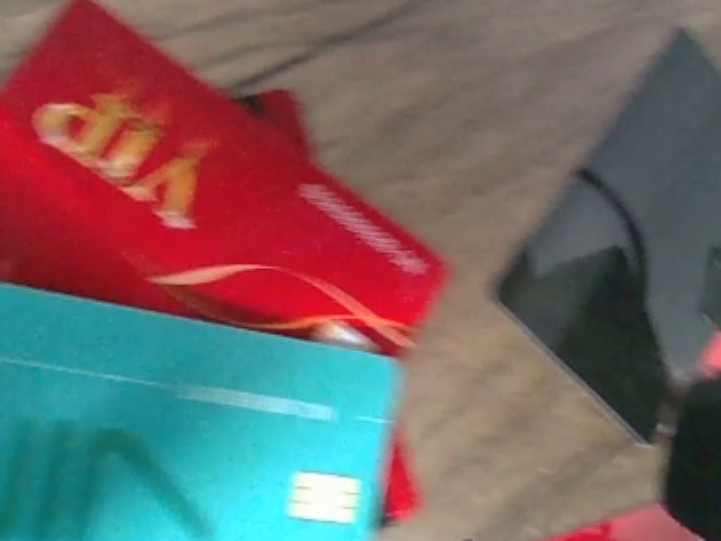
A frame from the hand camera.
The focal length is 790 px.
Guess how far point x=291, y=491 is from the lens. Measure in inches. 5.5 in
Which has the lower depth value, point x=653, y=163 or point x=75, y=367? point x=75, y=367
Estimate, in the real 3D scene, the distance from point x=17, y=521 to point x=453, y=93. Measure in inches. 4.5 in
What's the distance to point x=17, y=521 from the camera position (inches)? 4.8 in
